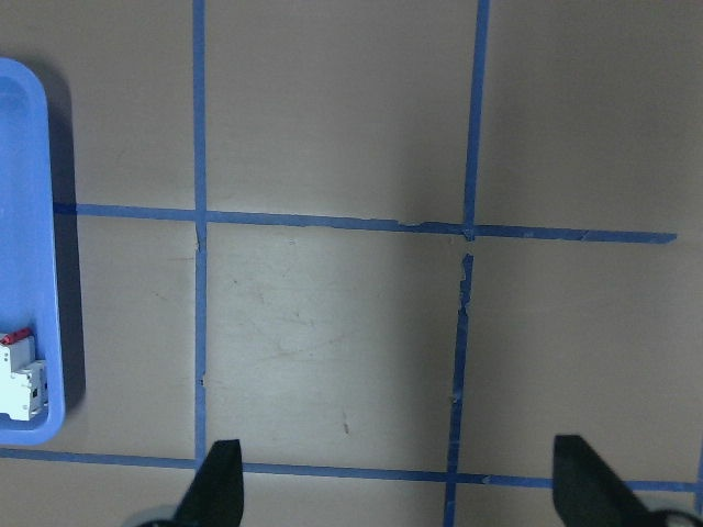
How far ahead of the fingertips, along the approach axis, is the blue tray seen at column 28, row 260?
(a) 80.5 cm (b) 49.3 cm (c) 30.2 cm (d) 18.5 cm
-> (c)
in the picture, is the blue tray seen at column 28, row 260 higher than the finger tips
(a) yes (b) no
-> (a)
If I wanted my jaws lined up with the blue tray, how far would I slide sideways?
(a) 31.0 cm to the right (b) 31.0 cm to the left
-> (b)
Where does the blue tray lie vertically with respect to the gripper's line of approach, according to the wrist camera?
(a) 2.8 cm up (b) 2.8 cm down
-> (a)
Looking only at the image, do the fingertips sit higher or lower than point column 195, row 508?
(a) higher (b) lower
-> (a)
